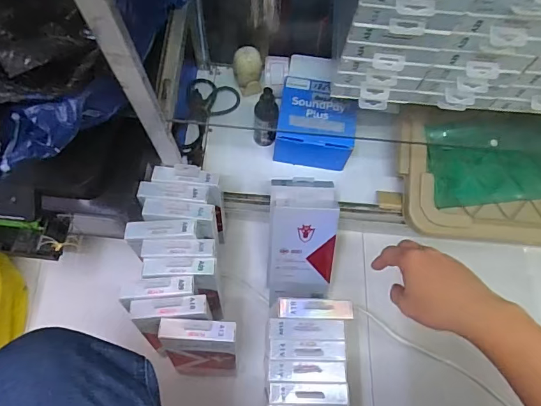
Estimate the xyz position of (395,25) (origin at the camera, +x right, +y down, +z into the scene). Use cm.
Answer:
(12.4, -17.5, 41.3)

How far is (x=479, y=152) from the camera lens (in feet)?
2.344

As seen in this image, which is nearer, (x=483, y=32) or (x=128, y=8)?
(x=483, y=32)

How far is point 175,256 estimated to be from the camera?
0.579 metres

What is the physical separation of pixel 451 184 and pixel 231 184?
380mm

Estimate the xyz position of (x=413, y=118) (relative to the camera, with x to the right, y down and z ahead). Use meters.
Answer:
(0.241, -0.144, 0.710)

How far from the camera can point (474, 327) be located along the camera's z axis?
0.382 m

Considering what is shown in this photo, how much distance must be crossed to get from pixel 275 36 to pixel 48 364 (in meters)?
0.641

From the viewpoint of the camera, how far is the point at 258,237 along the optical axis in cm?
76.7

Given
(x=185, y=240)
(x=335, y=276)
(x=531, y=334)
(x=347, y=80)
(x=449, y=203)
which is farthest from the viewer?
(x=335, y=276)

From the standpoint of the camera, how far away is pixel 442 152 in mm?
707

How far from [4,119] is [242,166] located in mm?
407

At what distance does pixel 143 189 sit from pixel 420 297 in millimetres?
406

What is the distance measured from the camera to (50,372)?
0.365m

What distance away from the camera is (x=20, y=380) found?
1.161ft

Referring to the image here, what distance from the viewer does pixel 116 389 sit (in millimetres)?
394

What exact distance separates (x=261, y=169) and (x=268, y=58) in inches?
7.88

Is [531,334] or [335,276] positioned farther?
[335,276]

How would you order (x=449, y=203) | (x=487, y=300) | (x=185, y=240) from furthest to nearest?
(x=449, y=203), (x=185, y=240), (x=487, y=300)

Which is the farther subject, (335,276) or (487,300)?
(335,276)

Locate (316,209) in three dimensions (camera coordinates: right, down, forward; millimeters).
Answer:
(72, 10, 662)

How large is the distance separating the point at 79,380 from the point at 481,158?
0.676 meters

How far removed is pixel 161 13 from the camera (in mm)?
549
